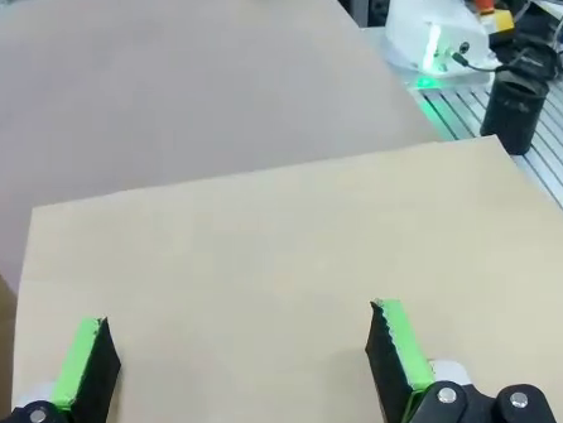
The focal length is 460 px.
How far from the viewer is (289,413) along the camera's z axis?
0.441 ft

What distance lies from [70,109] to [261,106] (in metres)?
0.190

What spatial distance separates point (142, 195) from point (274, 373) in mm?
110

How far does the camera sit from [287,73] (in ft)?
1.471

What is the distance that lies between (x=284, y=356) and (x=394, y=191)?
0.326 feet

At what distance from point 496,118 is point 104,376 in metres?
0.603

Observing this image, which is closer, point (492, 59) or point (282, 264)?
point (282, 264)

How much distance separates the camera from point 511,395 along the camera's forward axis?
0.089 m

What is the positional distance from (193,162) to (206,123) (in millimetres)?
54

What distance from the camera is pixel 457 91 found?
2.258 ft

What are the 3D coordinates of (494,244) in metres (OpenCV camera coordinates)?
(0.092, 0.014, 0.184)

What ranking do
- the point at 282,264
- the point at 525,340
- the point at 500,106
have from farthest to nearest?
the point at 500,106
the point at 282,264
the point at 525,340

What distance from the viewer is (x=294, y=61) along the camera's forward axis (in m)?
0.468

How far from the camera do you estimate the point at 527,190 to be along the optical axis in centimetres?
20.9

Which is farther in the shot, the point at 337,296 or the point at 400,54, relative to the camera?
the point at 400,54

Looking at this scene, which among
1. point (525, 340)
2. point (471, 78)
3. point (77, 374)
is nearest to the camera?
point (77, 374)

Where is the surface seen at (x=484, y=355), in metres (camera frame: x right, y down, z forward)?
(0.072, 0.050, 0.146)

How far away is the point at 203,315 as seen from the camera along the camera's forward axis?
0.536 ft

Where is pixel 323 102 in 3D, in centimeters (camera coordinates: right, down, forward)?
(4.0, -9.9, 41.2)

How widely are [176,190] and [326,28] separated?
398 millimetres

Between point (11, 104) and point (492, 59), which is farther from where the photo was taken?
point (492, 59)

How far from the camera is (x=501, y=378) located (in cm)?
13.7

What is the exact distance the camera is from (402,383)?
0.106 metres
